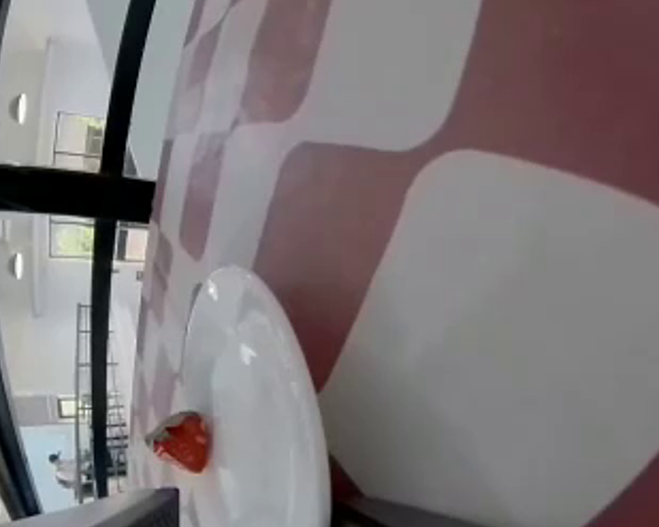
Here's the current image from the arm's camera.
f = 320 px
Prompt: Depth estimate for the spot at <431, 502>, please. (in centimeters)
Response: 6.5

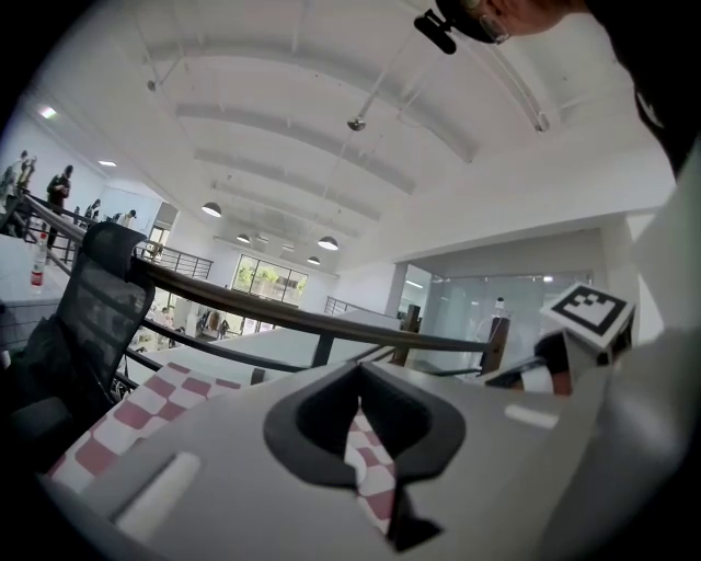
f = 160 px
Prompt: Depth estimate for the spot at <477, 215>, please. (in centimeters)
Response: 169.4

